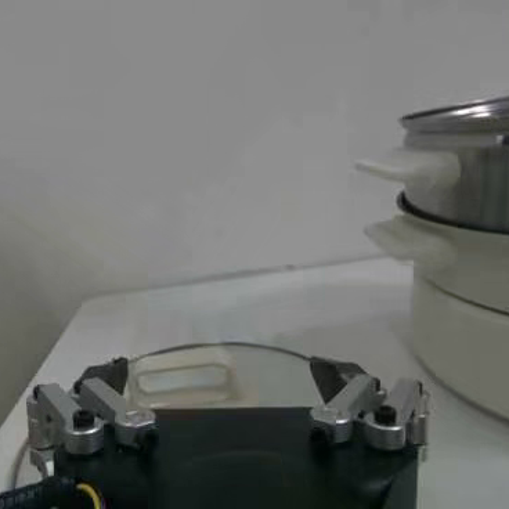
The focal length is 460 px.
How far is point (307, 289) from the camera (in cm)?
62.3
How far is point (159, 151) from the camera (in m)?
0.671
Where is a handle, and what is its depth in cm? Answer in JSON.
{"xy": [423, 169], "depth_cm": 30.9}
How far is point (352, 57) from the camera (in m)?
0.618
